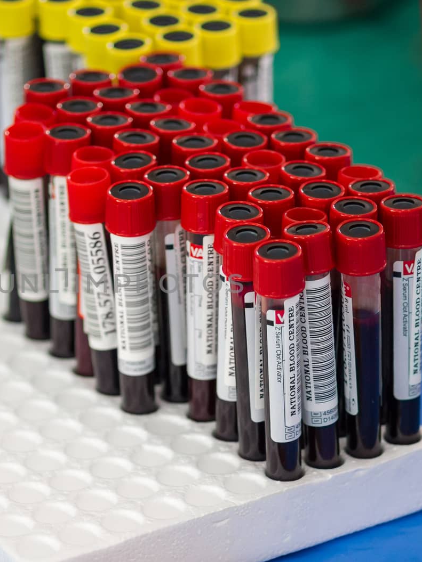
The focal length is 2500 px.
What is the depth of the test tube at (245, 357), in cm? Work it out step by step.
Edge pixels: (246, 223), (240, 455)
Real size ≈ 7.3 cm
Size in the image = √((246 − 240)² + (455 − 223)²) = 232 px
Distance = focal length × real size ÷ size in the image = 2500 × 7.3 ÷ 232 = 78.7 cm
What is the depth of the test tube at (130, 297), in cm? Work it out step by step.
Edge pixels: (130, 180), (132, 414)
Real size ≈ 7.7 cm
Size in the image = √((132 − 130)² + (414 − 180)²) = 234 px
Distance = focal length × real size ÷ size in the image = 2500 × 7.7 ÷ 234 = 82.3 cm
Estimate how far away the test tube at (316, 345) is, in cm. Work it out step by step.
Edge pixels: (305, 221), (329, 469)
Real size ≈ 7.9 cm
Size in the image = √((329 − 305)² + (469 − 221)²) = 249 px
Distance = focal length × real size ÷ size in the image = 2500 × 7.9 ÷ 249 = 79.3 cm
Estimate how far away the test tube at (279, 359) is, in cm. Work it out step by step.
Edge pixels: (277, 239), (277, 480)
Real size ≈ 7.5 cm
Size in the image = 480 − 239 = 241 px
Distance = focal length × real size ÷ size in the image = 2500 × 7.5 ÷ 241 = 77.8 cm
